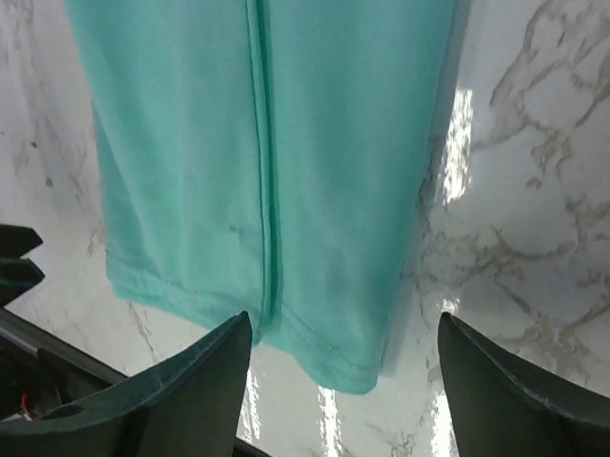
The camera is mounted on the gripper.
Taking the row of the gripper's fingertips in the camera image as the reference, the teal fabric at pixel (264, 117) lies above it.
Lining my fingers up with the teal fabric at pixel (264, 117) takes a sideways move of 1 inch left.
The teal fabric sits 7 inches from the camera.
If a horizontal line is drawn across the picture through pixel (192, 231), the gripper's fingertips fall below it.
